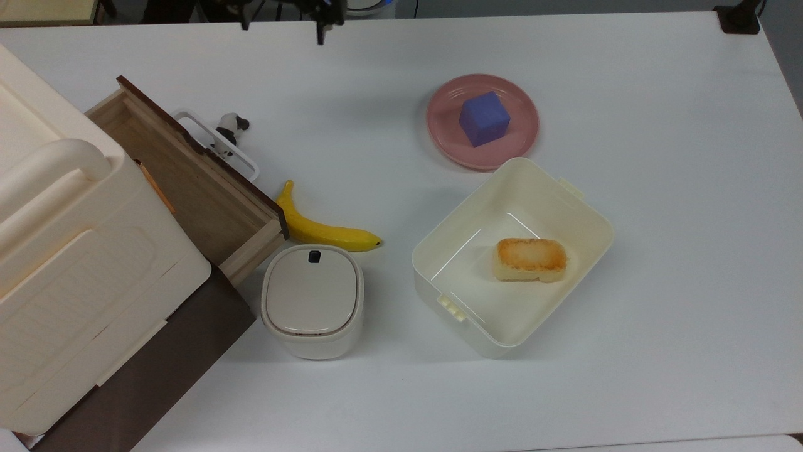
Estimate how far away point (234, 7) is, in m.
0.642
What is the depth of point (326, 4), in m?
0.644
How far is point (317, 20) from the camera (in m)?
0.640
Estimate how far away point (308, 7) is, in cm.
61.9
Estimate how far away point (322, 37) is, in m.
0.671
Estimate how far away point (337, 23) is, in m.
0.639
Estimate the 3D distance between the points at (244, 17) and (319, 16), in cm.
9.7
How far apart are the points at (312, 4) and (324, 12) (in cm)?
2.1
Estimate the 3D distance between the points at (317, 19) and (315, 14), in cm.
0.7
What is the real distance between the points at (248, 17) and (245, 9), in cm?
1.8
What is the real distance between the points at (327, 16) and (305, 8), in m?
0.030
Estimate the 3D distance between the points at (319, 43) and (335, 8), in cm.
7.0
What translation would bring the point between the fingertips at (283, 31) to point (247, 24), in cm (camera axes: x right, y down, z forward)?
-4.3, -0.6, -0.7
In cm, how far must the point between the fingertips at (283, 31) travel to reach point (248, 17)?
4.4
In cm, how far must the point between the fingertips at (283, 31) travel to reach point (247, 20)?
4.4
